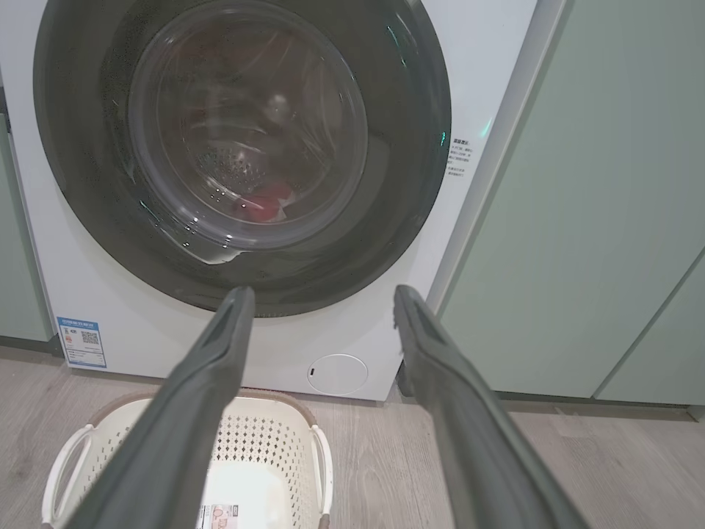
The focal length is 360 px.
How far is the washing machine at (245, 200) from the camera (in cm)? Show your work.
Physical span ≈ 60.9 cm
Opposite edges: (24, 200), (463, 200)
Apparent span = 463 − 24 = 439 px
Depth = focal length × physical span ÷ apparent span = 360 × 60.9 ÷ 439 = 49.9 cm
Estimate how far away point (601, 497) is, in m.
0.650
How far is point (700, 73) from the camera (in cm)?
44.3
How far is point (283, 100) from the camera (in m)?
0.458
